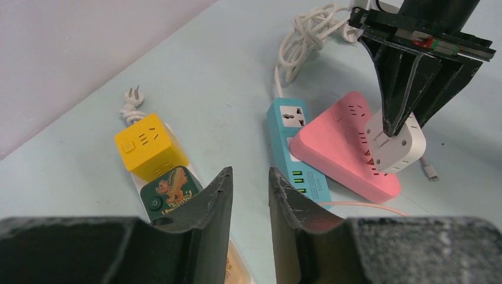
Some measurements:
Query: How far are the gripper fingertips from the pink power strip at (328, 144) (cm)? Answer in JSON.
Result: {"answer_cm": 17.9}
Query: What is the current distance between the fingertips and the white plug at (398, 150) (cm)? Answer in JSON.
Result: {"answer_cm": 16.9}
